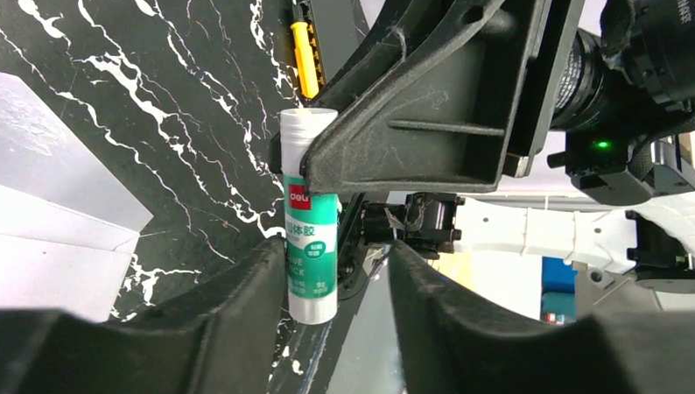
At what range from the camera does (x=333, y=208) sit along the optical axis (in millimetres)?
133

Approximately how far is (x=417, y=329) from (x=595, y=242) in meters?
0.43

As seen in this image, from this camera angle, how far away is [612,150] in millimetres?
224

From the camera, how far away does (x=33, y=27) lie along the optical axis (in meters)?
0.22

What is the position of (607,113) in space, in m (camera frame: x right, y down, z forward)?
(0.149, -0.048, 0.217)

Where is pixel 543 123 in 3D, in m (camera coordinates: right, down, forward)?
(0.079, -0.030, 0.153)

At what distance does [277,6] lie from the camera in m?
0.41

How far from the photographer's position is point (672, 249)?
15.21 inches

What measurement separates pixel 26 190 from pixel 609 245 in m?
0.52

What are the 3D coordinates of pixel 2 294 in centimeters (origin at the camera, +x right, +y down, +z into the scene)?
(-19.0, 5.4, 20.2)

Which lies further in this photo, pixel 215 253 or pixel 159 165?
pixel 215 253

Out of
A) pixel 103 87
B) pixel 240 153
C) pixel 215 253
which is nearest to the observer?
pixel 103 87

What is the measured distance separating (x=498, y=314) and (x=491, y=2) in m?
0.10

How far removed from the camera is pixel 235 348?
0.238ft

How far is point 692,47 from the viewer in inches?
6.27

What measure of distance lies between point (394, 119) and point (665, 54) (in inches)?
5.23

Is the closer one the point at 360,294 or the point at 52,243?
the point at 52,243

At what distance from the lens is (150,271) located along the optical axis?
0.28 meters

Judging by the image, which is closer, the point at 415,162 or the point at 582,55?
the point at 415,162

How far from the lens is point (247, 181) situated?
1.216 ft

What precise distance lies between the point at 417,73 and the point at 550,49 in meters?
0.06

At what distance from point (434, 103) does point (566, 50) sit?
0.06m

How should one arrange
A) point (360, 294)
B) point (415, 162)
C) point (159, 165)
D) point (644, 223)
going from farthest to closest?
point (360, 294), point (644, 223), point (159, 165), point (415, 162)
